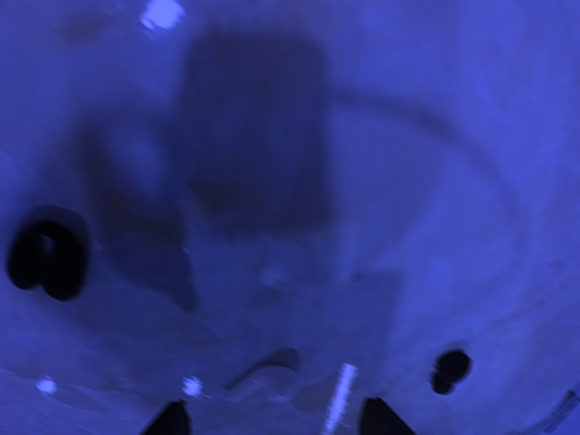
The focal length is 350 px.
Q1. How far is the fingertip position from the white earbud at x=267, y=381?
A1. 48 mm

